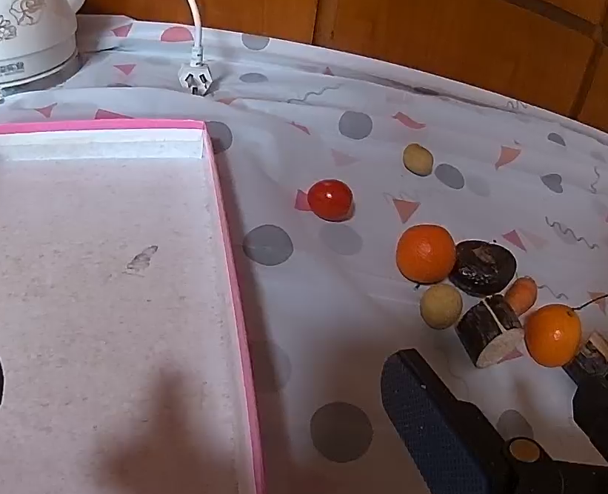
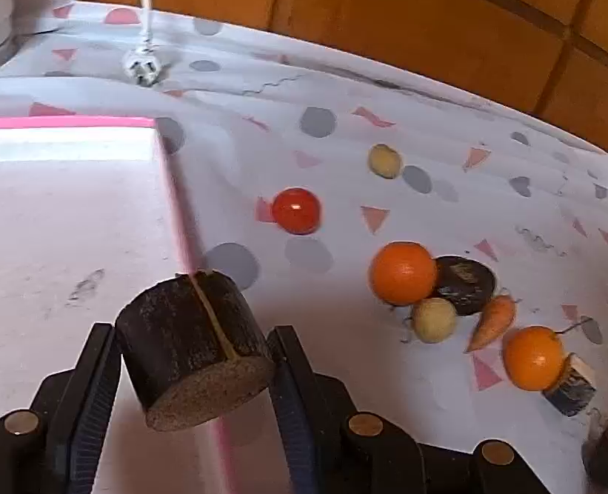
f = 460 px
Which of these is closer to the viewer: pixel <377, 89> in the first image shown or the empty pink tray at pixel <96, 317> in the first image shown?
The empty pink tray at pixel <96, 317> in the first image shown
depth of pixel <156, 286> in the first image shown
Approximately 229 mm
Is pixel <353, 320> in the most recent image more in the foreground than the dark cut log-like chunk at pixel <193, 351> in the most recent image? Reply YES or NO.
NO
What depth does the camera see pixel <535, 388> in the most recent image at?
Approximately 243 mm
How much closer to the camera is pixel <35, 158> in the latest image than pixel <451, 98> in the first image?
278 mm
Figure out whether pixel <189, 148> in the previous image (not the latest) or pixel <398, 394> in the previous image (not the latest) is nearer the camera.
Pixel <398, 394> in the previous image (not the latest)
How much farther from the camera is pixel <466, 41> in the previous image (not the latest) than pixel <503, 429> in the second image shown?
275 mm
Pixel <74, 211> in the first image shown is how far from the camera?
Approximately 255 mm
